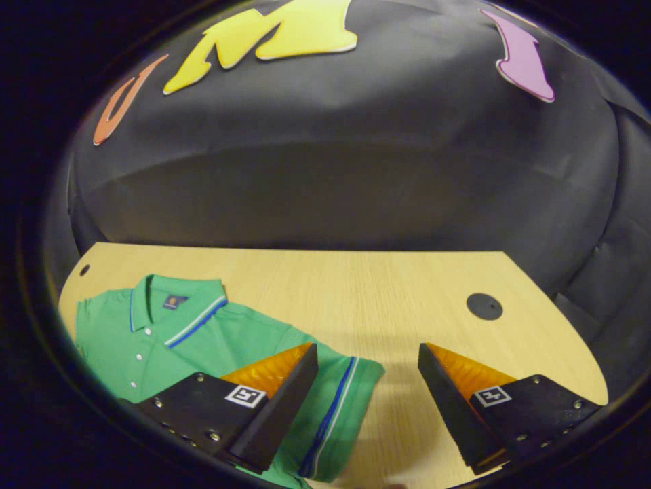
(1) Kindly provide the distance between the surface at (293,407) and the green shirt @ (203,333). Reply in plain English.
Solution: I'd say 0.17 m.
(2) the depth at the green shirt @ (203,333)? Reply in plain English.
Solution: Around 0.20 m.
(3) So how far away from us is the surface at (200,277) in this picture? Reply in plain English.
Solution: About 0.28 m.
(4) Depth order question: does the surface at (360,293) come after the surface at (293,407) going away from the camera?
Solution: yep
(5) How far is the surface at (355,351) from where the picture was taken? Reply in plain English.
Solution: Depth: 0.18 m.
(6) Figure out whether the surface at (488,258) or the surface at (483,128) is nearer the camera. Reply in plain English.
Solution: The surface at (483,128) is the nearer one.
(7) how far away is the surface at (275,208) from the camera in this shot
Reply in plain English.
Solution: It's about 0.32 m away.
